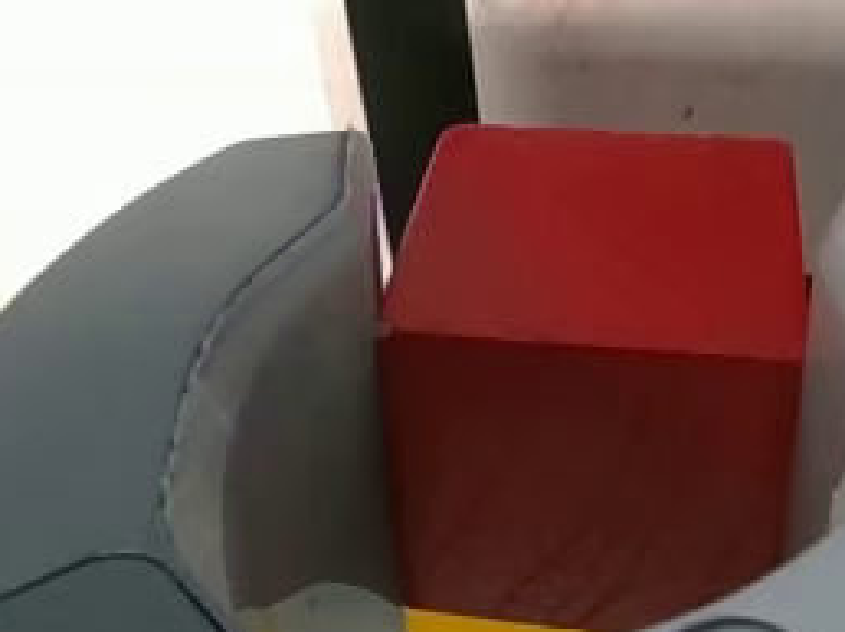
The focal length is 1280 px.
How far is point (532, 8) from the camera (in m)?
0.183
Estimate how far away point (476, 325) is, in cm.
11.4
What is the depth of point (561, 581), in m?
0.124
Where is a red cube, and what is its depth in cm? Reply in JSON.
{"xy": [591, 358], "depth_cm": 11.1}
